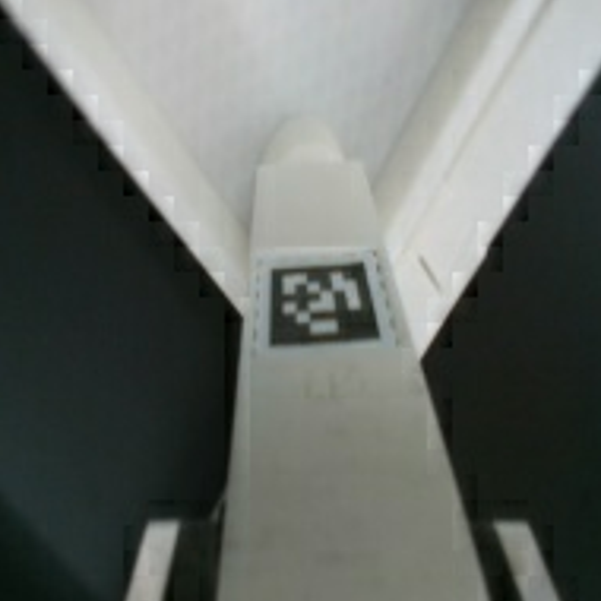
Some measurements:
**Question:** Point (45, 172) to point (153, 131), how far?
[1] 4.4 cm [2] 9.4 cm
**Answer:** [1]

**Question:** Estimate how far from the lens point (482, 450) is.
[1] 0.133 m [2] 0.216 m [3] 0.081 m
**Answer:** [2]

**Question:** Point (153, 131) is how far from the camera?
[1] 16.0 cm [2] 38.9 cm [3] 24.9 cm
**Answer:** [1]

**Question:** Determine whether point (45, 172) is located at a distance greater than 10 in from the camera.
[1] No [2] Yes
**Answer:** [1]

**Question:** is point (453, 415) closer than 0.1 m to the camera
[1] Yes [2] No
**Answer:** [2]

